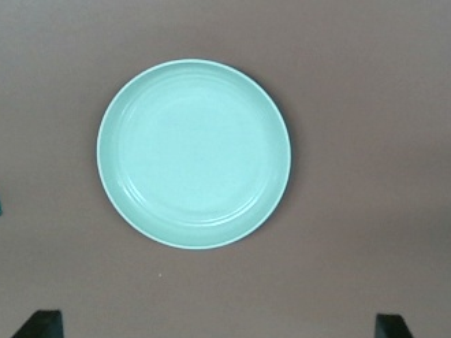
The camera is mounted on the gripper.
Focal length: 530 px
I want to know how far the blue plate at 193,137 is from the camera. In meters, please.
0.556
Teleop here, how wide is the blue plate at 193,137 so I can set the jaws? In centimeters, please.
19.9
